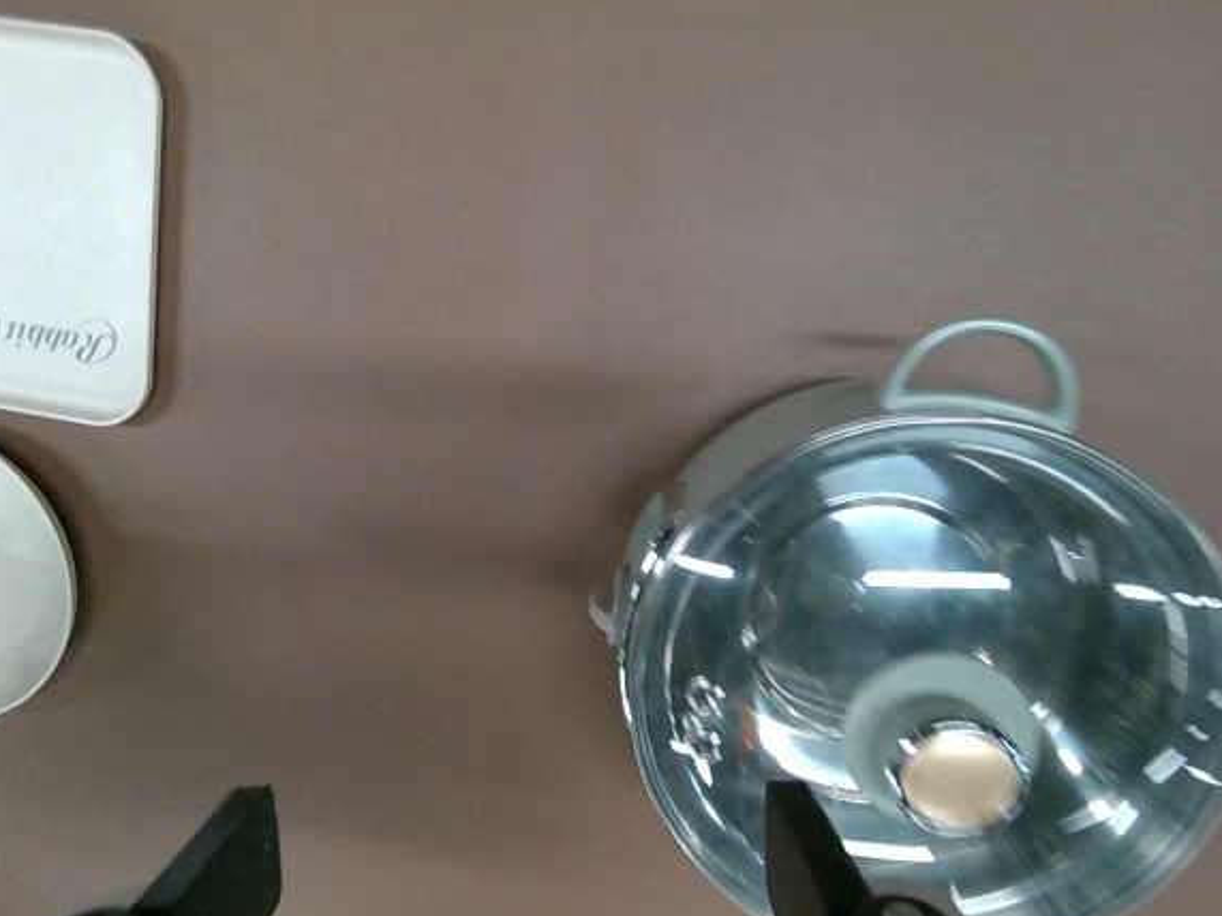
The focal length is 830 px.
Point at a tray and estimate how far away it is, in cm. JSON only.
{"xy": [22, 123], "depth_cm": 47.4}
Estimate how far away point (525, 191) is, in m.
0.444
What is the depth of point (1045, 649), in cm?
40.4
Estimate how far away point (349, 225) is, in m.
0.461
